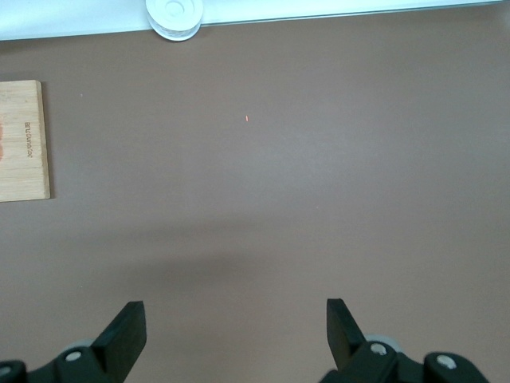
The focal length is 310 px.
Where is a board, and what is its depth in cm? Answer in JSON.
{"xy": [24, 159], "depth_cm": 61.4}
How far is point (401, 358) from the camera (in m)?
0.10
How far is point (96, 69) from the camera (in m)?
0.63
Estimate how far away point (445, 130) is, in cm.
62.8
